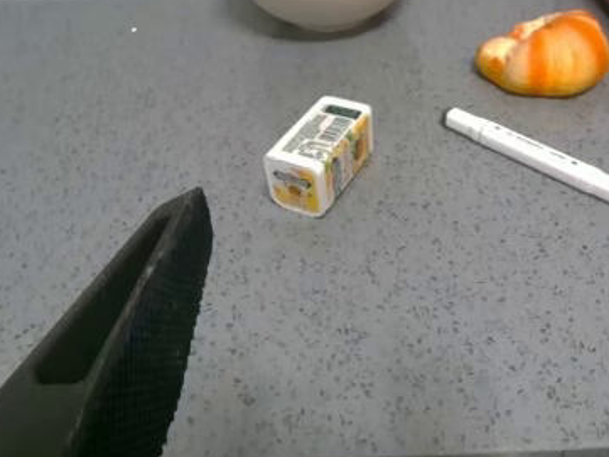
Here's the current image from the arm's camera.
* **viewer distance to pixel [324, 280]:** 32.7 centimeters
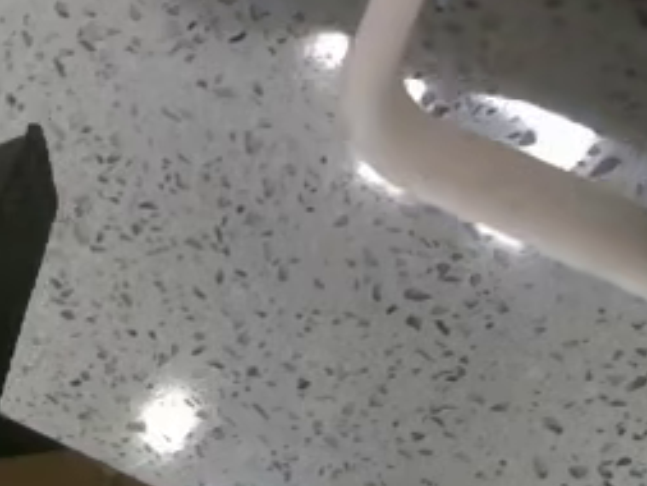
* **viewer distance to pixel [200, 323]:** 19.7 centimeters
